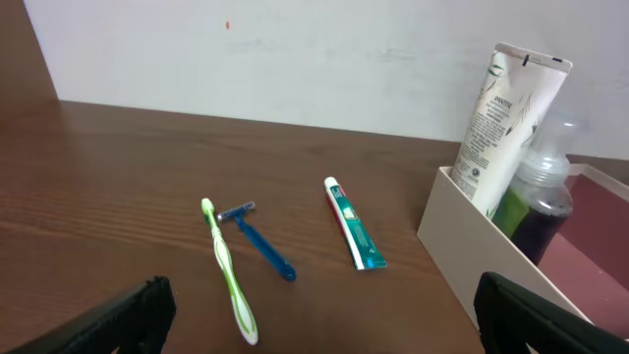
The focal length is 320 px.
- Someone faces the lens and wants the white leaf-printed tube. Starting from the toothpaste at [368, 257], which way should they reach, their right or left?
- left
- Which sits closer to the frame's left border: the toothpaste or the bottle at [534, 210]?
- the toothpaste
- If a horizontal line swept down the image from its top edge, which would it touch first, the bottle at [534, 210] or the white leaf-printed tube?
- the white leaf-printed tube
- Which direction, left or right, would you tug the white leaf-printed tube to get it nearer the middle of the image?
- left
